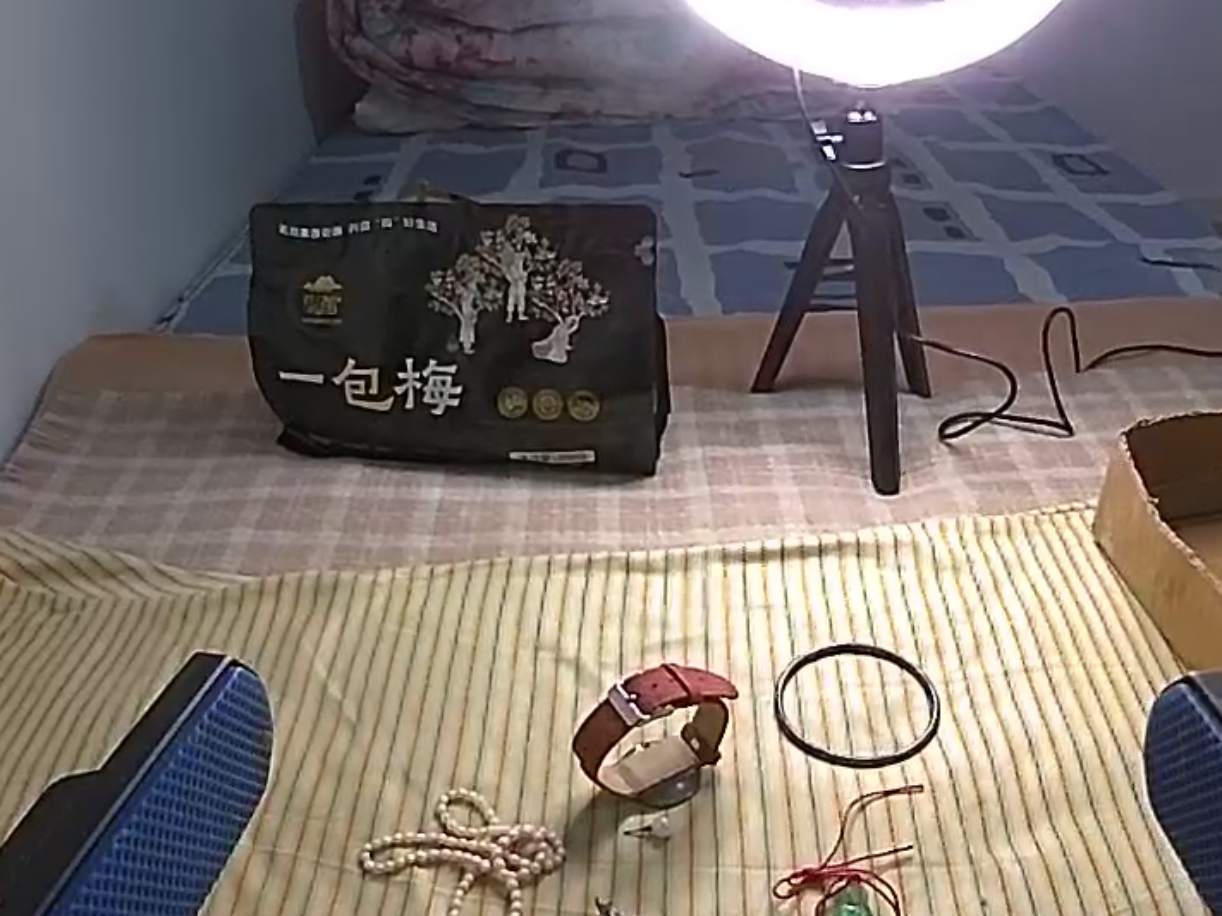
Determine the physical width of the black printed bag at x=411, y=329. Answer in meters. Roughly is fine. approximately 0.14 meters
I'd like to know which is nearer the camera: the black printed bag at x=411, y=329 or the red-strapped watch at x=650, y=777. the red-strapped watch
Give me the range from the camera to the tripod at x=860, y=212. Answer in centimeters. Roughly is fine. approximately 56 centimeters
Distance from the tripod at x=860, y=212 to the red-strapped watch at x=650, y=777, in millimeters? approximately 317 millimeters
